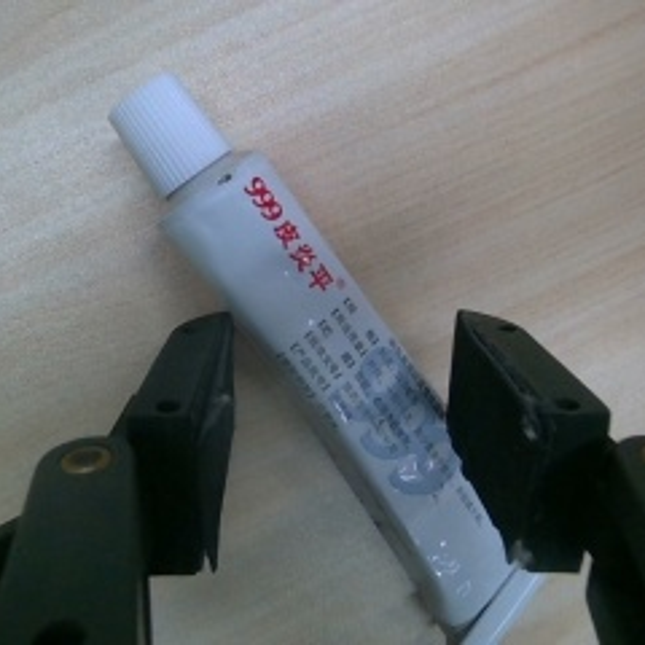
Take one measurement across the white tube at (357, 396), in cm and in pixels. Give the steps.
Real span ~ 12.0 cm
Edge pixels: (142, 87), (505, 607)
Apparent span = sqrt((505 - 142)**2 + (607 - 87)**2) = 634 px
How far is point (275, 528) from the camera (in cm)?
12.3
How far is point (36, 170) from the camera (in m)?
0.104
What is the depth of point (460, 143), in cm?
11.8
